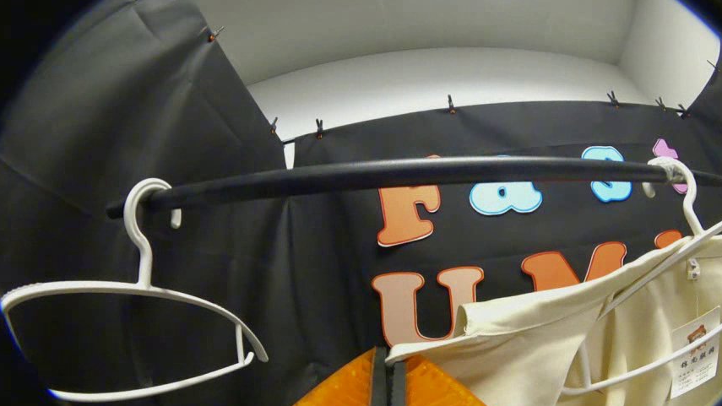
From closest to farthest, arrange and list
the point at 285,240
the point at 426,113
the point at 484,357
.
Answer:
1. the point at 484,357
2. the point at 285,240
3. the point at 426,113

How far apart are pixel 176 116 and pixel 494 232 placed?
87.9 cm

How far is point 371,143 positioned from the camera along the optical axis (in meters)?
1.076

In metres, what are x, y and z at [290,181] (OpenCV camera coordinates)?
(-0.042, -0.015, 0.156)

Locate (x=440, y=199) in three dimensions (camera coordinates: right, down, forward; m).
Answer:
(0.243, -0.014, 0.805)

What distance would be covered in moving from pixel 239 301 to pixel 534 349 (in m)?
0.640

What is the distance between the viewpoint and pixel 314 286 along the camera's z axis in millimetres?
804

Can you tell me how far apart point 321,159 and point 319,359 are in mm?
844

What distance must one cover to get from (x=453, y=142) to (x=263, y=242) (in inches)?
30.33

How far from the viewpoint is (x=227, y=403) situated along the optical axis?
1.233 feet

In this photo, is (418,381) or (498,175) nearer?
(418,381)

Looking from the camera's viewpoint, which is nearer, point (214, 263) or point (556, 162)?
point (556, 162)

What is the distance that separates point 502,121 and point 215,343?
4.017 feet

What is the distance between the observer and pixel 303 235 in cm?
89.2

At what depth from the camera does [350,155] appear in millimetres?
1066

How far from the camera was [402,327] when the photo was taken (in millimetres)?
658

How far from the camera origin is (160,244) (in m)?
0.405

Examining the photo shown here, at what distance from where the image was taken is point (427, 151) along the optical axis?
3.144 feet

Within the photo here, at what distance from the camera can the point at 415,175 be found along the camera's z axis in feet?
0.505

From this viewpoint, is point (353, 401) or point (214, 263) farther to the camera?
point (214, 263)

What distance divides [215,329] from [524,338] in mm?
586

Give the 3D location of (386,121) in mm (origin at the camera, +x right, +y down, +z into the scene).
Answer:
(104, -404, 1130)

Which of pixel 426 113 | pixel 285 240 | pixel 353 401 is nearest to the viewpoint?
pixel 353 401
